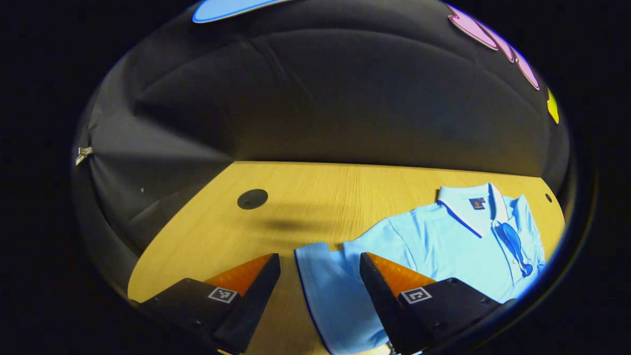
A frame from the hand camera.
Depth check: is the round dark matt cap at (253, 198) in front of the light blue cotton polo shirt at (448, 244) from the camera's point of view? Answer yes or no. no
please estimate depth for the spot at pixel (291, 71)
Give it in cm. about 17.7 cm
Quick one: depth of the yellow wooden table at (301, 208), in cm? about 20.7 cm
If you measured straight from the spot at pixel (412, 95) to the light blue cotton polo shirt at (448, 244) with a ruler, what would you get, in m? about 0.224 m
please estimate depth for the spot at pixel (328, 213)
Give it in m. about 0.197 m
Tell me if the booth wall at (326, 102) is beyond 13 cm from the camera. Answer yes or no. yes
